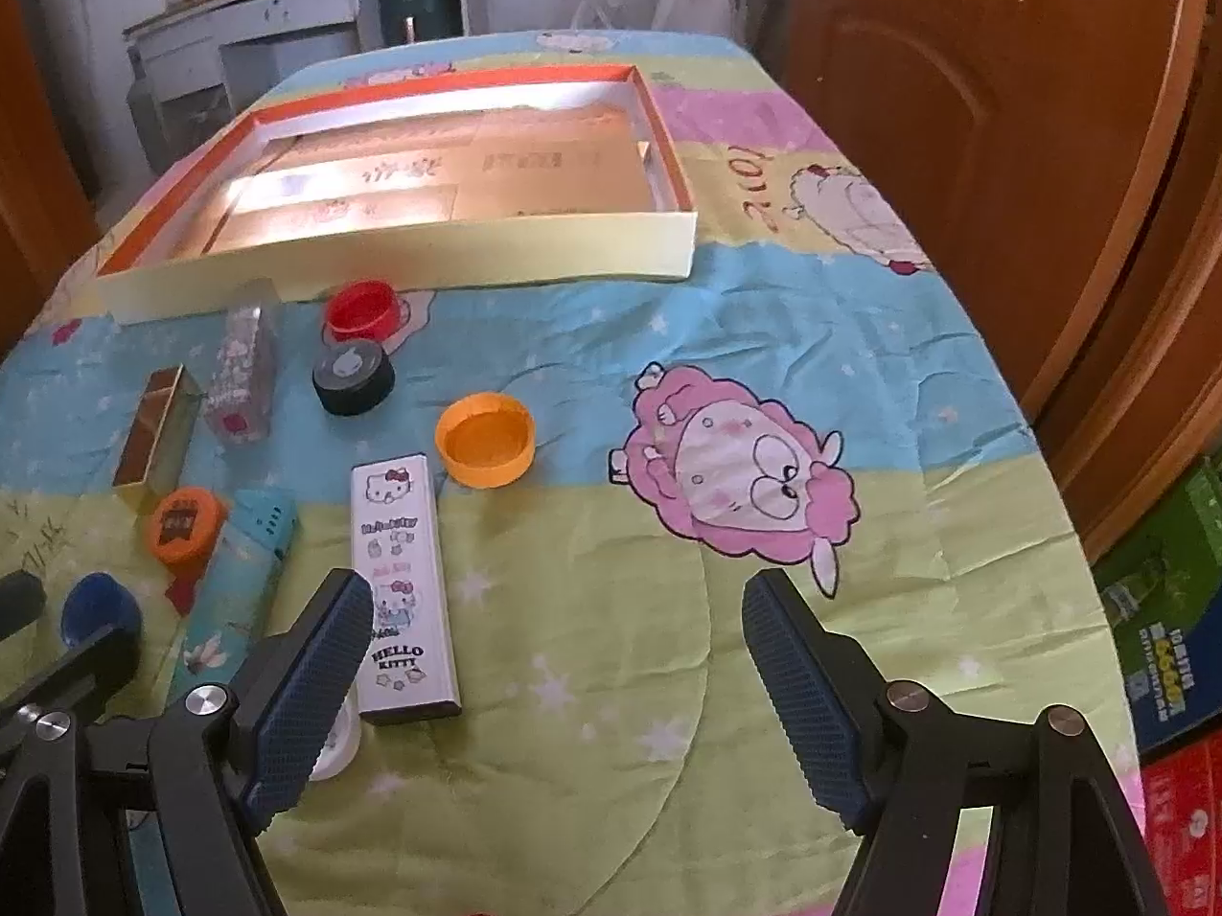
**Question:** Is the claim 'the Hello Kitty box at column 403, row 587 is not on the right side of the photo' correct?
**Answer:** Yes.

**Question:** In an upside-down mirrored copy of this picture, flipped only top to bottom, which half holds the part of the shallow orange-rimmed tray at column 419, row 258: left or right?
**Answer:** Left.

